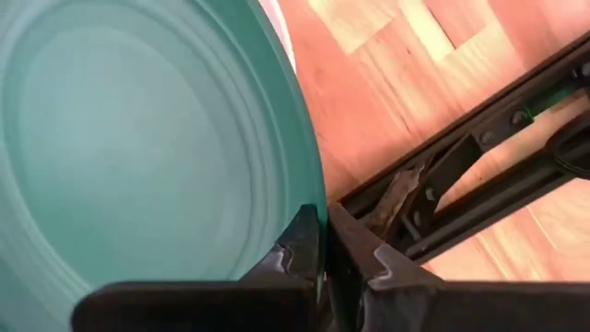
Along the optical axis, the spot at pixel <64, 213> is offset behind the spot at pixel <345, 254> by 8 cm.
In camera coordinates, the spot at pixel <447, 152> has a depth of 19 cm.
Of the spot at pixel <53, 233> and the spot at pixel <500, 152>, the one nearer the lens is the spot at pixel <53, 233>.
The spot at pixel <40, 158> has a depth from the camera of 15 cm.
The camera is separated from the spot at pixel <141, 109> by 13 cm.
